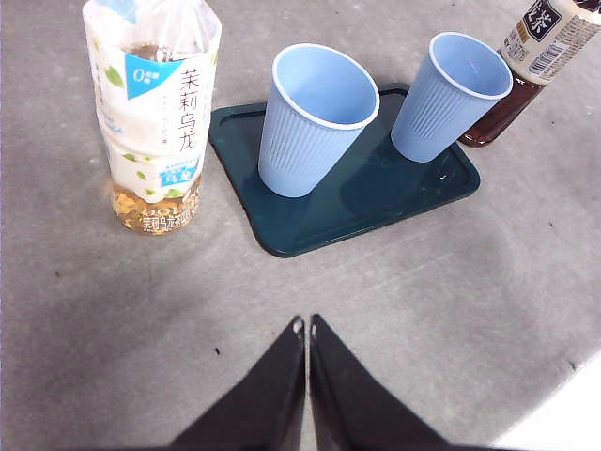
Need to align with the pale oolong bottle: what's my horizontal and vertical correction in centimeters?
8 centimeters to the left, 5 centimeters up
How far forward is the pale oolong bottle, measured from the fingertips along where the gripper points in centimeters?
12 centimeters
